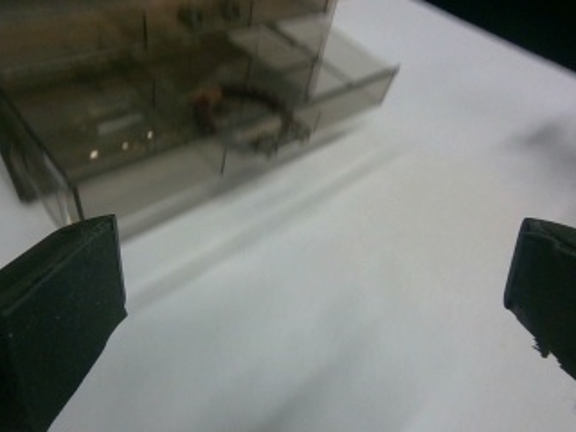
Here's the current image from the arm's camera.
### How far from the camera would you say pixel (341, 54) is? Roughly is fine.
29 centimeters

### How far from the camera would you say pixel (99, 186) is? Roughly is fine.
15 centimeters

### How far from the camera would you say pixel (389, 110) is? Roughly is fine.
36 centimeters

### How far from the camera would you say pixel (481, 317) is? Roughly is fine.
22 centimeters

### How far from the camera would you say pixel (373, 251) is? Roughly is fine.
24 centimeters

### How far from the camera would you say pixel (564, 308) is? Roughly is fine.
7 centimeters

